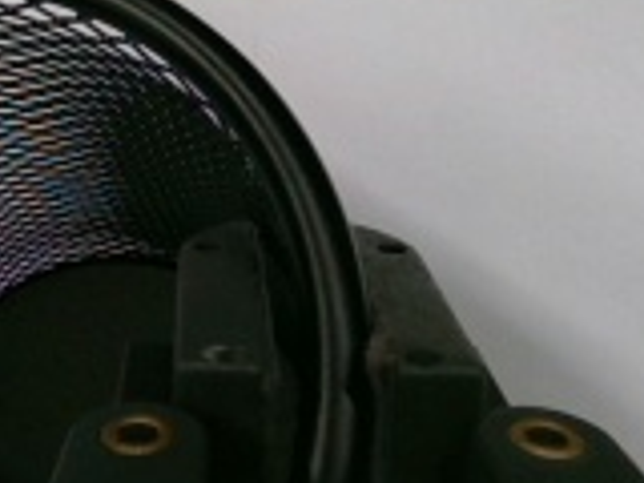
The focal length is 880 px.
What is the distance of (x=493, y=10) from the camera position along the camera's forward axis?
8.53 inches

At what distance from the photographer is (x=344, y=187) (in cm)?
20.0

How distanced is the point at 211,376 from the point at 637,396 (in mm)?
132

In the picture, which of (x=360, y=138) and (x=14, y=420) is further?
(x=360, y=138)

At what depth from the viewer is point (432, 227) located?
0.646 feet

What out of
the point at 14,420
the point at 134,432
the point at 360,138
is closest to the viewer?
the point at 134,432

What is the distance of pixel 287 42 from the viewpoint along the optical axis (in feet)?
0.69

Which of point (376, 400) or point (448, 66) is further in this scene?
point (448, 66)

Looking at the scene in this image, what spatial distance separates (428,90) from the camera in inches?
8.22

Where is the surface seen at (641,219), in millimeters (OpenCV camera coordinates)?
(68, -5, 199)

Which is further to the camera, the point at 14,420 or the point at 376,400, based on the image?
the point at 14,420

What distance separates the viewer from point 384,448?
7.9cm

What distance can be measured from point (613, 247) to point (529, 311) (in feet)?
0.08

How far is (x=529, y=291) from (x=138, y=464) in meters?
0.14

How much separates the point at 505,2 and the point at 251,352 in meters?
0.16

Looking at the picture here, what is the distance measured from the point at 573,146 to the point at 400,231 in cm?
4.4

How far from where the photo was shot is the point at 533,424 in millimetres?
76

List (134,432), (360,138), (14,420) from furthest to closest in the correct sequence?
(360,138) → (14,420) → (134,432)

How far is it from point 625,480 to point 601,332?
12.6cm

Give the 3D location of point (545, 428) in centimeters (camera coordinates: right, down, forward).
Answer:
(1.8, 1.5, 7.5)

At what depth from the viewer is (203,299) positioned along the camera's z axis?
0.09m

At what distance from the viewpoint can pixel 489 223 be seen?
19.8cm

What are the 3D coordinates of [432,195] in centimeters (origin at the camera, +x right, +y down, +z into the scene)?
(2.4, -1.0, 20.0)
